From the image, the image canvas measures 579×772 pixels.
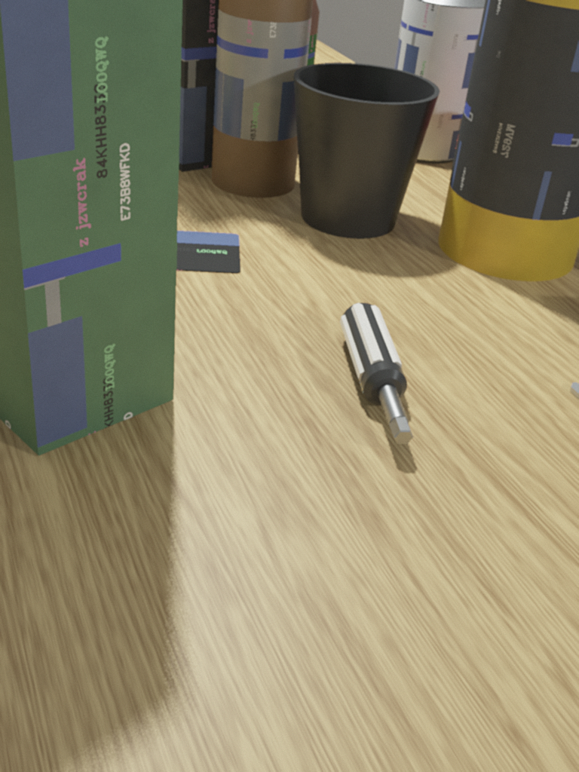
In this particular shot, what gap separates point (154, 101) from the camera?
32.0cm

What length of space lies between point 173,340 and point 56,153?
0.11 m

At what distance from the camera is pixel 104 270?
1.116ft

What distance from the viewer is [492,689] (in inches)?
11.26

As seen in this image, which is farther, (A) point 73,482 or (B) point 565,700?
(A) point 73,482

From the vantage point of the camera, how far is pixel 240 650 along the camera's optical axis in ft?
0.95

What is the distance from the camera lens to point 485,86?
0.50 meters

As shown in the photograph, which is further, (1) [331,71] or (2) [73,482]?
(1) [331,71]

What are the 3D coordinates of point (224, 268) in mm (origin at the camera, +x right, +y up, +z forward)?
(-38, 69, 517)

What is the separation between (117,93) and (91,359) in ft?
0.34

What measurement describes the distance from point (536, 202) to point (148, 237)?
262mm

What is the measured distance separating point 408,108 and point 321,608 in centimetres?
32.3

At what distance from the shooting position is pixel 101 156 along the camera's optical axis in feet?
1.03

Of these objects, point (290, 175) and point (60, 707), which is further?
point (290, 175)

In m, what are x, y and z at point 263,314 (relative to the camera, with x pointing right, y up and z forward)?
(-0.014, 0.039, 0.478)

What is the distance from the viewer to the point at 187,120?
0.62 meters

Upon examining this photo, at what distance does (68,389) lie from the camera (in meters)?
0.36
